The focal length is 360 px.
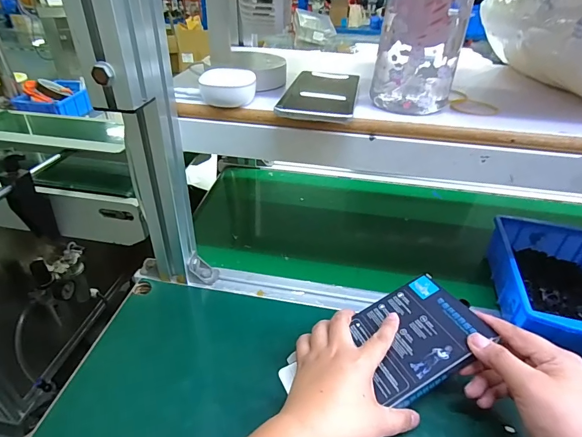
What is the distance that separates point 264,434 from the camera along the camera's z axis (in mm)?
274

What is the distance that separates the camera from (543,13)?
16.71 inches

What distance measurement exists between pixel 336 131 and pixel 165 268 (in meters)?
0.278

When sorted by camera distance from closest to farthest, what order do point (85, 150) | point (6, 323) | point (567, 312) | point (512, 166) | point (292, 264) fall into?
point (512, 166) < point (567, 312) < point (292, 264) < point (85, 150) < point (6, 323)

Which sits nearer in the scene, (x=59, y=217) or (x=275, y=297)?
(x=275, y=297)

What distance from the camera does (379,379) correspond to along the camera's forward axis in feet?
1.139

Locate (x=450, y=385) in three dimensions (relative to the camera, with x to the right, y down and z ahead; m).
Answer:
(0.168, 0.177, 0.390)

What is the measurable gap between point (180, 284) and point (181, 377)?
14.0 centimetres

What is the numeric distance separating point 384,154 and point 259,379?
267 millimetres

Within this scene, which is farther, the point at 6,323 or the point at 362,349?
the point at 6,323

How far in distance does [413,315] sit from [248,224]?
54.7cm

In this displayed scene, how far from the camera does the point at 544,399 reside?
28.2 centimetres

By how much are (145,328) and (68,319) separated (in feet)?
2.298

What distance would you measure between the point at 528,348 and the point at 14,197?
62.2 cm

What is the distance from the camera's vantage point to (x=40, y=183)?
54.1 cm

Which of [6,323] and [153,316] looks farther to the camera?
[6,323]

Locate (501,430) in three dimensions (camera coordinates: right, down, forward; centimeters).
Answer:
(20.1, 20.2, 35.3)

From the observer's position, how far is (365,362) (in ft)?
1.045

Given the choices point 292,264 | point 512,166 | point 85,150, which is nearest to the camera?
point 512,166

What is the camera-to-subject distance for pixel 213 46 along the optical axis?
1.421 ft

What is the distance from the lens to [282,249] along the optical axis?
0.930 metres

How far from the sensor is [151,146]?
0.366 m

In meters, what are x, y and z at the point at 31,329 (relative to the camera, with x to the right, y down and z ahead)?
(-0.648, 0.278, 0.886)
